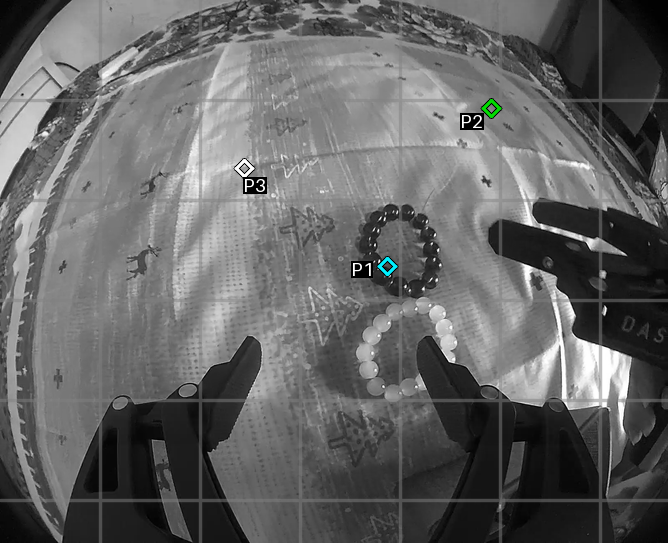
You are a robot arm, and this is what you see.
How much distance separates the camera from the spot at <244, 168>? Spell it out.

Two hundred six millimetres.

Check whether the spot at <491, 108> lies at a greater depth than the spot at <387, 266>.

Yes.

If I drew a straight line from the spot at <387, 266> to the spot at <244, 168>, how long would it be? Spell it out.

One hundred fifty-one millimetres.

